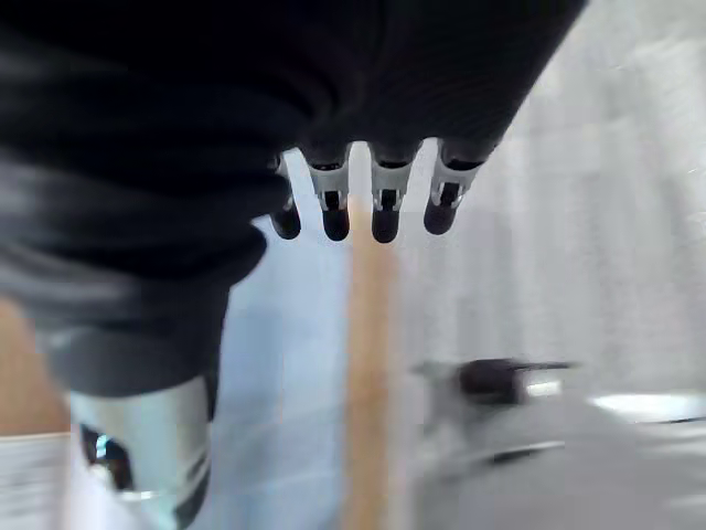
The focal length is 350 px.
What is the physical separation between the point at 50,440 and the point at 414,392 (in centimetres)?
49.9

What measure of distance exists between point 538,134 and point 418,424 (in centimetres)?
59.1

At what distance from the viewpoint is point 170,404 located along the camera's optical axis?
6.4 cm

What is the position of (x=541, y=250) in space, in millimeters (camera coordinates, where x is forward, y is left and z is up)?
(614, -362, 56)

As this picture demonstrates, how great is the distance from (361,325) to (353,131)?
1.492 feet

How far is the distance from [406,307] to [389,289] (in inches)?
1.78

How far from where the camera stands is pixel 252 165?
0.206ft

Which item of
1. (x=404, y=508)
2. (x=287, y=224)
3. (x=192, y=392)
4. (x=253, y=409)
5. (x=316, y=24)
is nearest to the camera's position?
(x=316, y=24)

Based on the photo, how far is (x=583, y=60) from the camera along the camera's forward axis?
0.68m

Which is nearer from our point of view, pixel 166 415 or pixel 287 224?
pixel 166 415

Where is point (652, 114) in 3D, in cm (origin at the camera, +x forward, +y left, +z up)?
(59.3, -54.7, 28.9)

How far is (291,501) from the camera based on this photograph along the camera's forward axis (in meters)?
0.36

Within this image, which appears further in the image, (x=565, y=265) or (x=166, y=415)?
(x=565, y=265)

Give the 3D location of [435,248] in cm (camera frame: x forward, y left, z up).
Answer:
(65.9, -18.9, 6.2)

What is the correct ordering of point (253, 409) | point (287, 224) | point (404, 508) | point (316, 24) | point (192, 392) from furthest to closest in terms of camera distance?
point (404, 508) → point (253, 409) → point (287, 224) → point (192, 392) → point (316, 24)

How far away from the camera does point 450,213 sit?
0.14 metres

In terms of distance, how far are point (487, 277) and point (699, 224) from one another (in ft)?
1.00

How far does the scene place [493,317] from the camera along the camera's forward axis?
1.989 ft

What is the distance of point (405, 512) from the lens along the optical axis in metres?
0.54

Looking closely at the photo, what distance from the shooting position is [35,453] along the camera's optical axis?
183 mm

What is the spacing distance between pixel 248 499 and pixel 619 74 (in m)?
0.89

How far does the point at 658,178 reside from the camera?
0.56 m
